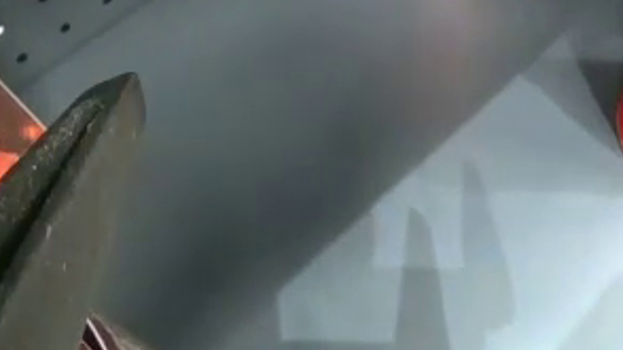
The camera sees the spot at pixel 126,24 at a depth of 14.5 in.
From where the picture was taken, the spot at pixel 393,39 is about 13.6 in away.
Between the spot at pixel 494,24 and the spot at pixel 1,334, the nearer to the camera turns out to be the spot at pixel 1,334.
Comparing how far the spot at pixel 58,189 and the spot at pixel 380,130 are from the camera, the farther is the spot at pixel 380,130.
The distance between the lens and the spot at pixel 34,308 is 3.4 in.
